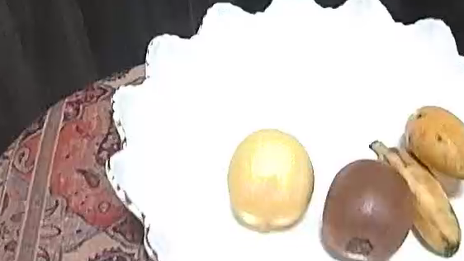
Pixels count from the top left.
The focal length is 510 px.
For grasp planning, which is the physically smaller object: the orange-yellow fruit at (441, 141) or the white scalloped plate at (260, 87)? orange-yellow fruit
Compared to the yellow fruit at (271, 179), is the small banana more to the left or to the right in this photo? right
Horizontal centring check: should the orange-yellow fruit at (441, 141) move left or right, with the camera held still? left
